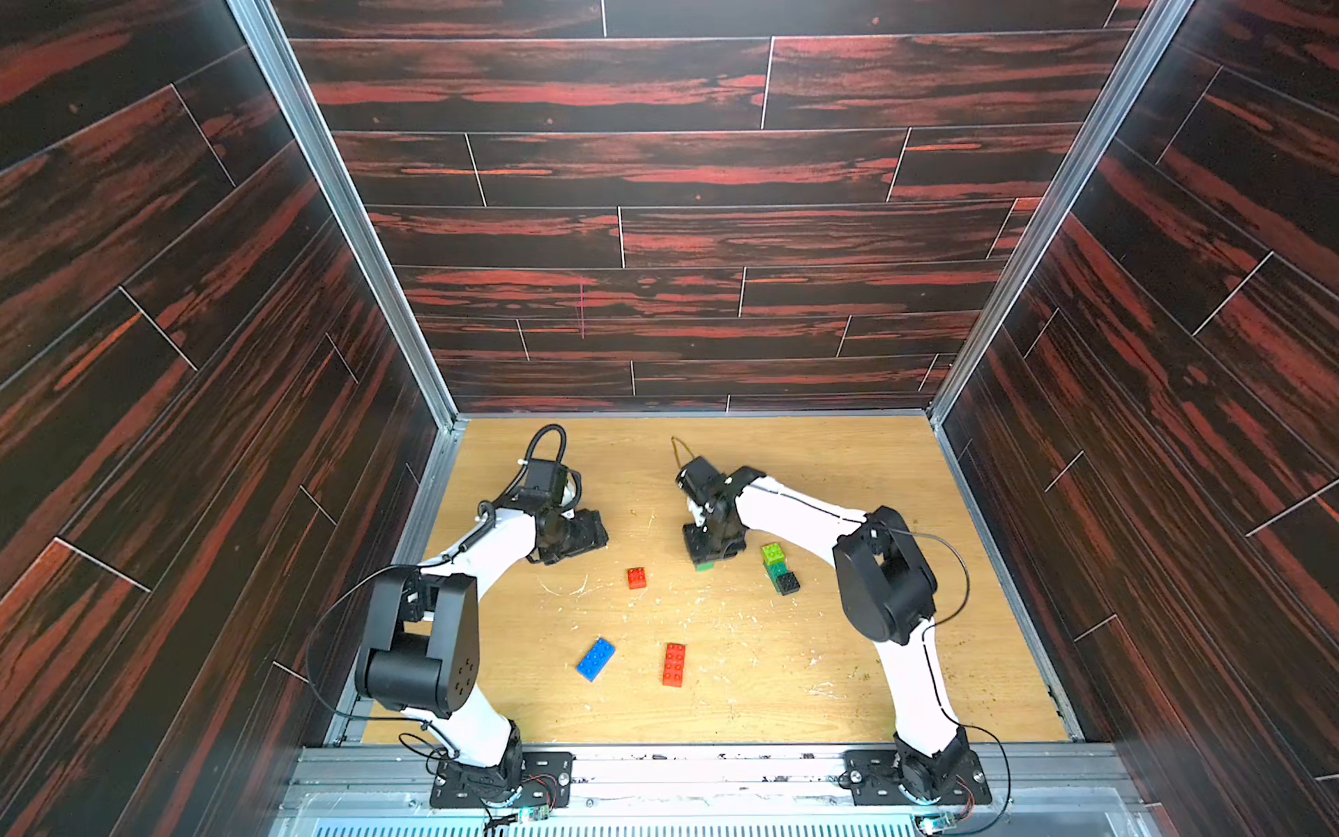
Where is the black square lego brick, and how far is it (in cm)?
(787, 583), 91.6 cm
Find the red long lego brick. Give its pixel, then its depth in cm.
(673, 674), 83.4 cm
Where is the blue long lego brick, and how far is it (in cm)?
(600, 653), 85.2 cm
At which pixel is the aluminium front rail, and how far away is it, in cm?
(345, 791), 74.7 cm
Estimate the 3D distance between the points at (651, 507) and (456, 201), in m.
0.650
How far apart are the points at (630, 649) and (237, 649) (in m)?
0.542
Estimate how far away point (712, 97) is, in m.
0.742
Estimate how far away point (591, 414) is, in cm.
123.3
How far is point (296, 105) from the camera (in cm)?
74.1
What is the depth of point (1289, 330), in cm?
54.2
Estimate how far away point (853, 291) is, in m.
0.992
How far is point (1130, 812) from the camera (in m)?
0.730
